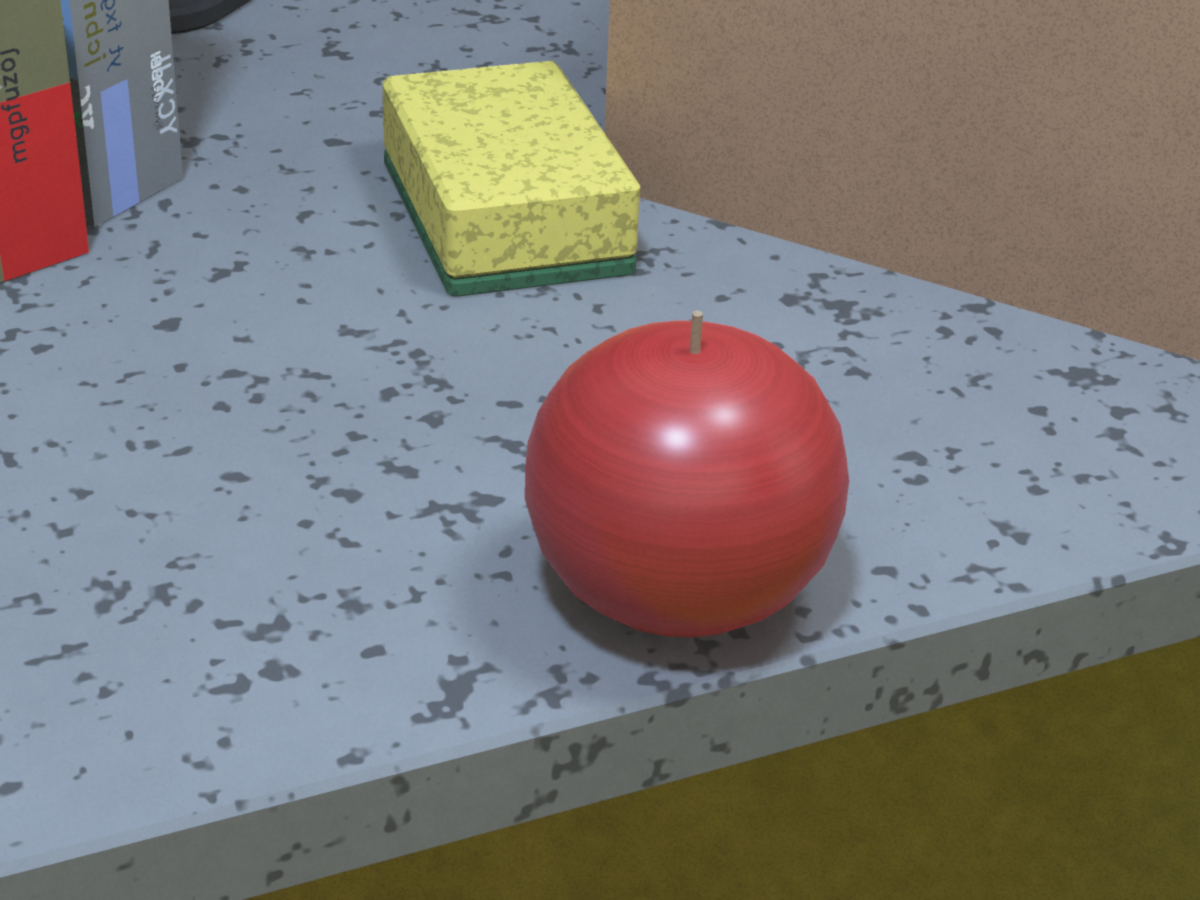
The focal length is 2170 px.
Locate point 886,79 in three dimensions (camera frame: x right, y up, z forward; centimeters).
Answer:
(8.6, 11.1, 64.8)

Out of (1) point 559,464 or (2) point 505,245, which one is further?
(2) point 505,245

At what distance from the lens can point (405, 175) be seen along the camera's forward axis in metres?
0.694

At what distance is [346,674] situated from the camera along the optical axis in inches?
20.17

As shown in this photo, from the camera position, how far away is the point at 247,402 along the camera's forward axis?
60.6 centimetres

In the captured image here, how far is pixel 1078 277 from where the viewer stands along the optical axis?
2.129 feet

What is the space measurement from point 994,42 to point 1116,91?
38mm

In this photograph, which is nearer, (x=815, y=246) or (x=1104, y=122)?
(x=1104, y=122)

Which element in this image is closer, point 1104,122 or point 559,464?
point 559,464

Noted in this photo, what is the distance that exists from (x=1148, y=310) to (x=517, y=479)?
20.1 centimetres

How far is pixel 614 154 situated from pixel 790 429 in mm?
201

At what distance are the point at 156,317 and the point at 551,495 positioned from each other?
0.632ft

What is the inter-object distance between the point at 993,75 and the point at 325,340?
21.0cm

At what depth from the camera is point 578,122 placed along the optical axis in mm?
687

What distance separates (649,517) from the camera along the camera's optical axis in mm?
485

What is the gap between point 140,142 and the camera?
68.9 centimetres

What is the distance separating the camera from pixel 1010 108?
633mm

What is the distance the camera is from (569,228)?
2.149ft

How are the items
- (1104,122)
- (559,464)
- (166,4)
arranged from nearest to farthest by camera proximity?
(559,464) < (1104,122) < (166,4)

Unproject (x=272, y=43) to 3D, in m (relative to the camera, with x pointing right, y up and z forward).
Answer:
(-0.122, 0.151, 0.805)

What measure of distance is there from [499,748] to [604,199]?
0.702ft

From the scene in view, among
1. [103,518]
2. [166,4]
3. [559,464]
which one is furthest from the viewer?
[166,4]

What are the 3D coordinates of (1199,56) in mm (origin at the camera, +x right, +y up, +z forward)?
(165, 108, 597)
